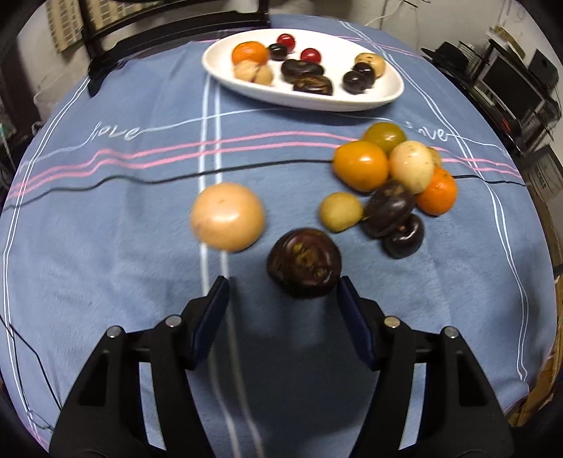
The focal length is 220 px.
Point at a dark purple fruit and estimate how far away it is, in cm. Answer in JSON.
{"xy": [304, 262], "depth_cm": 11.3}
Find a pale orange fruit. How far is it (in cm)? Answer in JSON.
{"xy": [228, 217], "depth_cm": 11.7}
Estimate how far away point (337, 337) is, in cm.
11.4
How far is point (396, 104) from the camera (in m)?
0.22
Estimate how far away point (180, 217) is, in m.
0.14
